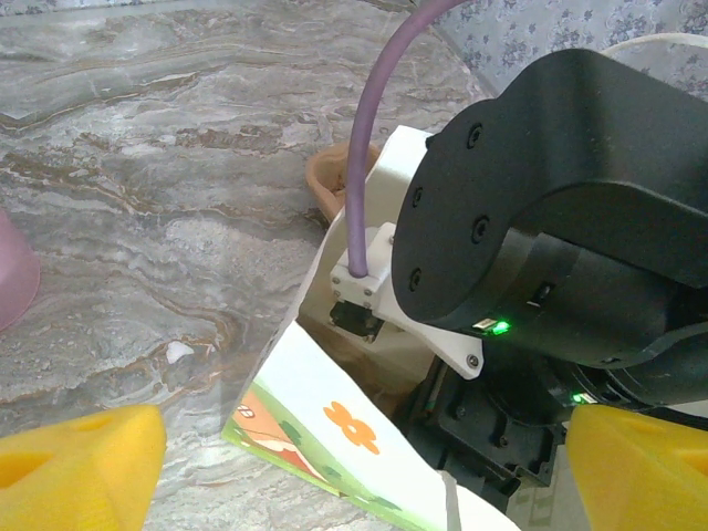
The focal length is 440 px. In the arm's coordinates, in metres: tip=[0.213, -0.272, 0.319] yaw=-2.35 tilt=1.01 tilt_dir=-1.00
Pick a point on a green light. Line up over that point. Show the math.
Green light: at (502, 326)
Where the gripper would land: (242, 492)
Gap right in the image ≈ 0.028 m
Gap up in the image ≈ 0.021 m
Image right, in the arm's axes = (cos(yaw), sin(yaw)) = (cos(-2.35), sin(-2.35)) = (-0.703, -0.711)
Image up, in the arm's axes = (-sin(yaw), cos(yaw)) = (0.711, -0.703)
Move = gap right · image right + gap up · image up = 0.028 · (-0.703, -0.711) + 0.021 · (0.711, -0.703) = (-0.005, -0.035) m
Goal = tip + move = (0.213, -0.272) + (-0.005, -0.035) = (0.208, -0.307) m
Length of the move = √((-0.005)² + (-0.035)²) = 0.035 m
Lined up before the move (within 0.02 m)? 0.035 ≥ 0.02, so no
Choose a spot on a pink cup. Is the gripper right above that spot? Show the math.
Pink cup: at (18, 260)
Where the gripper would land: (242, 492)
Gap right in the image ≈ -0.191 m
Gap up in the image ≈ 0.148 m
Image right, in the arm's axes = (cos(yaw), sin(yaw)) = (cos(-2.35), sin(-2.35)) = (-0.703, -0.711)
Image up, in the arm's axes = (-sin(yaw), cos(yaw)) = (0.711, -0.703)
Move = gap right · image right + gap up · image up = -0.191 · (-0.703, -0.711) + 0.148 · (0.711, -0.703) = (0.240, 0.032) m
Goal = tip + move = (0.213, -0.272) + (0.240, 0.032) = (0.453, -0.240) m
Length of the move = √(0.240² + 0.032²) = 0.242 m
Lined up (within 0.02 m)? 0.242 ≥ 0.02, so no
